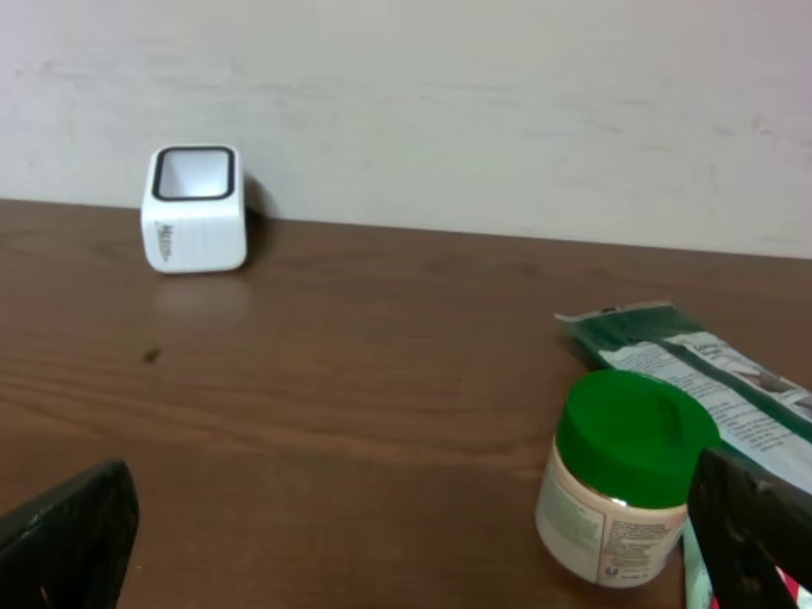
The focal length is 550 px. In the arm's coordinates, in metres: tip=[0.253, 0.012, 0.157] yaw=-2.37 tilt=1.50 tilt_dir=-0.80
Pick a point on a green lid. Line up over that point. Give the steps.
Green lid: at (635, 433)
Where the gripper would land: below the picture
Offset right in the picture ≈ 0.101 m
Offset up in the picture ≈ 0.111 m
Picture right, in the arm's axes = (cos(yaw), sin(yaw)) = (cos(-2.37), sin(-2.37)) = (-0.717, -0.697)
Picture up, in the arm's axes = (-sin(yaw), cos(yaw)) = (0.697, -0.717)
Move = offset right × picture right + offset up × picture up = 0.101 × (-0.717, -0.697) + 0.111 × (0.697, -0.717) = (0.005, -0.150) m
Target = tip + move = (0.253, 0.012) + (0.005, -0.150) = (0.258, -0.138) m
Distance to move = √(0.005² + (-0.150)²) = 0.150 m
Lined up before moving (within 0.02 m)? 0.150 ≥ 0.02, so no
